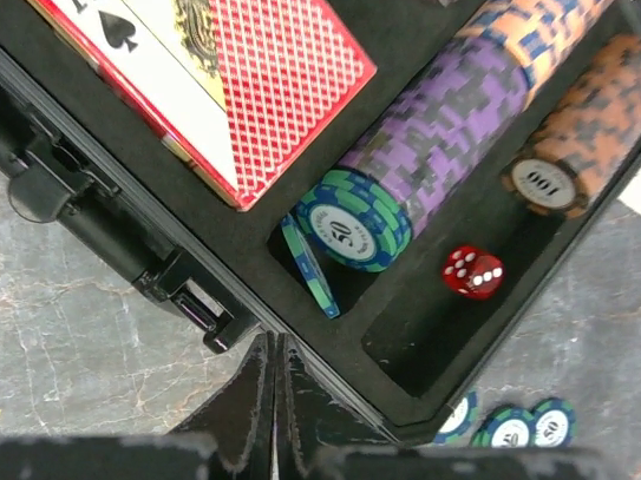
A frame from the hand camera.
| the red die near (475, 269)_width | 24 millimeters. |
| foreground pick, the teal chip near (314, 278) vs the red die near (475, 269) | The teal chip. |
